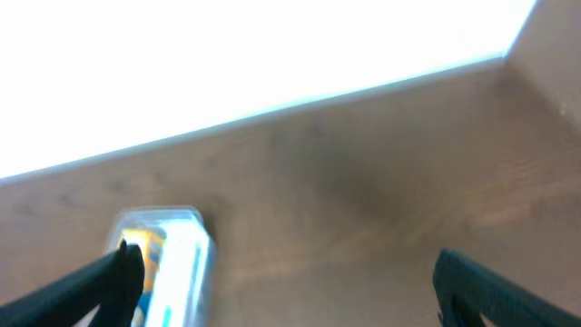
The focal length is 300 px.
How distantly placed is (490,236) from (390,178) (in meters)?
0.179

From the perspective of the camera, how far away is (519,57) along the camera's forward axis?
0.683m

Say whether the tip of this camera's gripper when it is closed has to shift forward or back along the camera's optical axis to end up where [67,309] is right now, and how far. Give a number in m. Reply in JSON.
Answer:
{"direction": "back", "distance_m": 0.031}

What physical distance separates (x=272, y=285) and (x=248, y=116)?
392 mm

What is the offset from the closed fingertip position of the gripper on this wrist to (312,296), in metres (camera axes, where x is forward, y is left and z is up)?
(0.354, -0.038, -0.171)

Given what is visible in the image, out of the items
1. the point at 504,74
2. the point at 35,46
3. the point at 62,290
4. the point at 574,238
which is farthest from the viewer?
the point at 504,74

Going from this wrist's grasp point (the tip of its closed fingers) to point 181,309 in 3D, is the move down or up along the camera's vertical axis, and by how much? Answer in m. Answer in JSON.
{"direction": "down", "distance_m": 0.173}

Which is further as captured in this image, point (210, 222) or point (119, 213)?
point (119, 213)

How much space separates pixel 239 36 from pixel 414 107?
40.1 cm

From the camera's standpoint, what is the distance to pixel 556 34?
0.590 meters

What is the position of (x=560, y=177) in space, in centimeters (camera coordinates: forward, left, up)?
(50.3, -47.0, -2.7)

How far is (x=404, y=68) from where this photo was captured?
2.315 ft

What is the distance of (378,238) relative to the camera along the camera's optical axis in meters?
0.488

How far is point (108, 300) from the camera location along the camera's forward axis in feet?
0.262

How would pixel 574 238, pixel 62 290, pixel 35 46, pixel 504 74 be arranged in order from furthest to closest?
pixel 504 74 → pixel 35 46 → pixel 574 238 → pixel 62 290

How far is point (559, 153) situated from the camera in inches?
20.86

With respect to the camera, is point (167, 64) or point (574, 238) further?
point (167, 64)

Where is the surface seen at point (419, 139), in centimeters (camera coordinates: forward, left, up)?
(59.5, -26.8, 4.6)

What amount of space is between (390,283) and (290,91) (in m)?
0.457

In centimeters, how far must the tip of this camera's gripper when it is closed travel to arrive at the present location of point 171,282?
41.6

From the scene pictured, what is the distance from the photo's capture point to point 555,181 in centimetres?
50.0

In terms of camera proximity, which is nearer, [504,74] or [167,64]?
[167,64]

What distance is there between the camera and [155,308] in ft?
1.372

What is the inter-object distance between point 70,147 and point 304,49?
0.601 m

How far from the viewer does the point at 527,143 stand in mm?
551

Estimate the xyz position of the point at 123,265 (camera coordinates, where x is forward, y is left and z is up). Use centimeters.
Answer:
(8.4, 4.7, -3.0)

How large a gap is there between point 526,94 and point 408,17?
304 millimetres
